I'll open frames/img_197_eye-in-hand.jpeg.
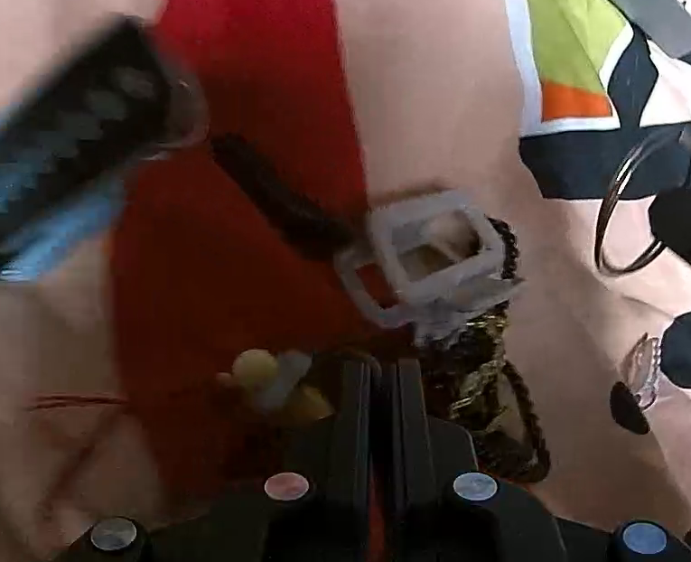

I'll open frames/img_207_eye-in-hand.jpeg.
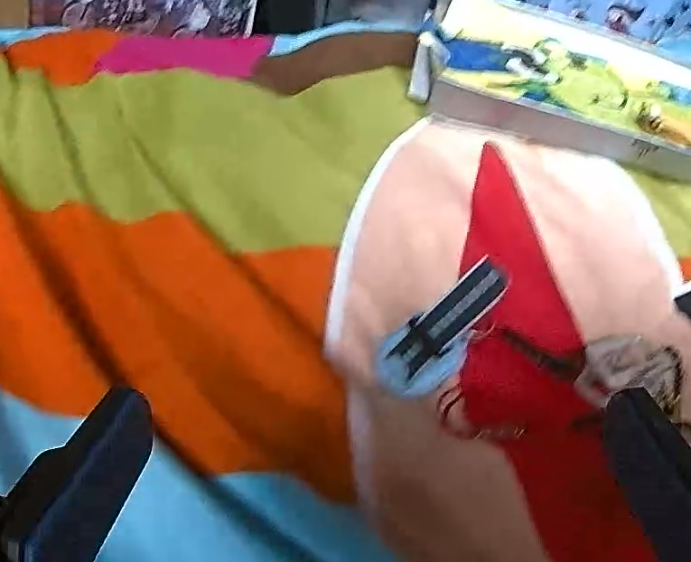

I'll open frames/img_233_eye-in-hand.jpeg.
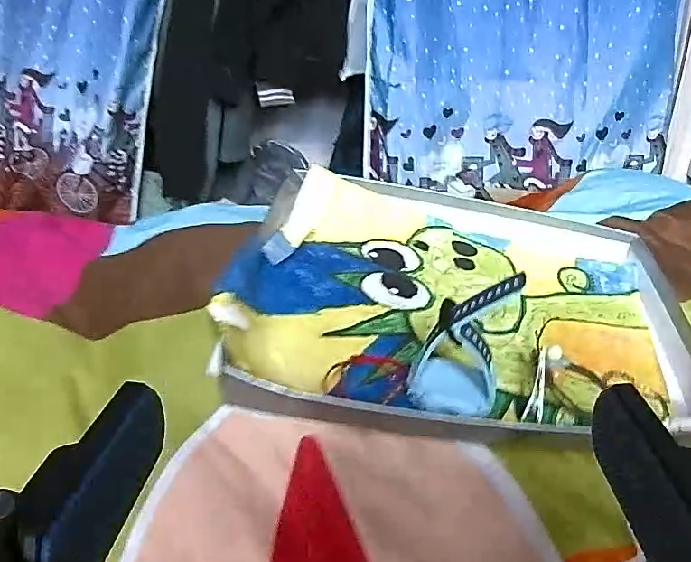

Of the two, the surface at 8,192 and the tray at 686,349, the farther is the surface at 8,192.
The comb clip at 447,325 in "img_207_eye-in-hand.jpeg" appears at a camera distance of 10.4 inches.
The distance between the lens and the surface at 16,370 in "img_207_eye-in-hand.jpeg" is 9.6 inches.
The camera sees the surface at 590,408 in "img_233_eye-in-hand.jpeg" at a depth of 14.0 inches.
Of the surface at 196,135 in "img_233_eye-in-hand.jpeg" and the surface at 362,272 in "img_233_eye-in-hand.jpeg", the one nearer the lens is the surface at 362,272 in "img_233_eye-in-hand.jpeg".
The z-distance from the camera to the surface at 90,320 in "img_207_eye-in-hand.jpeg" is 11.2 inches.
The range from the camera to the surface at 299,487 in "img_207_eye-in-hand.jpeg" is 8.6 inches.
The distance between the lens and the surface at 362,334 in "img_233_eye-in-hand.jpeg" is 15.5 inches.
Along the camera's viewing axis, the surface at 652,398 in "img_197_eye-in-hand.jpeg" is 10.2 inches out.
